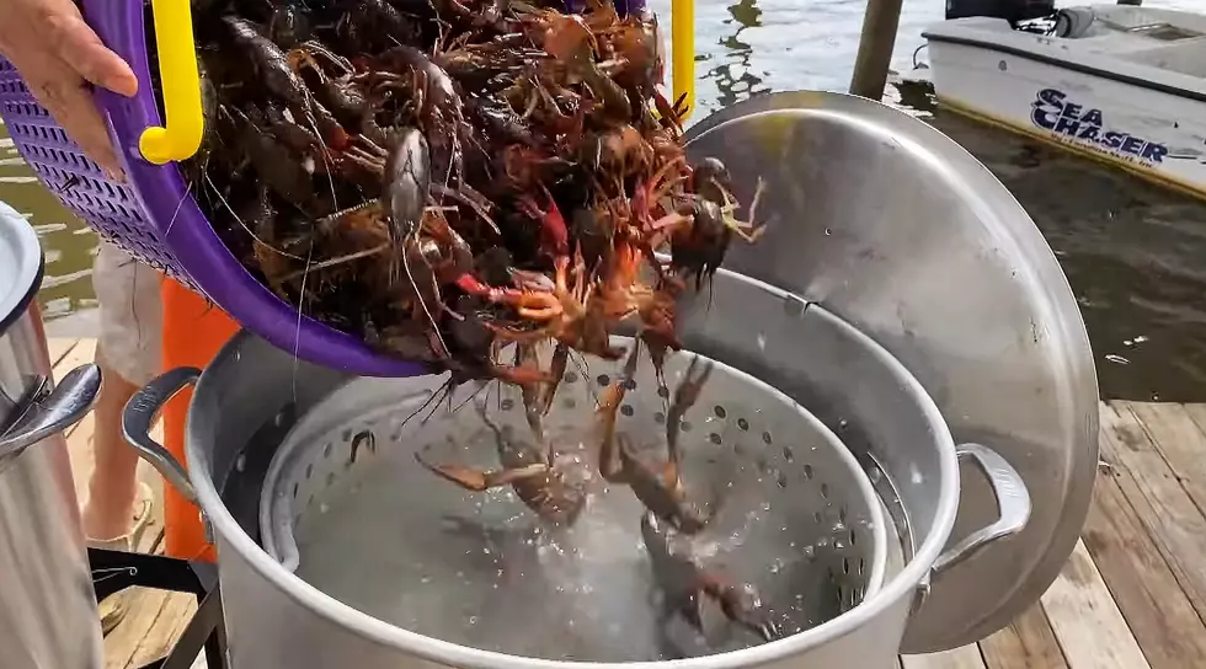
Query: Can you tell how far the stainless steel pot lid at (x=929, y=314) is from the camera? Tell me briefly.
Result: The stainless steel pot lid at (x=929, y=314) sits about 117.5 centimeters away.
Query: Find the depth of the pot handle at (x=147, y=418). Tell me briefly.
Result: About 102.4 centimeters from the camera.
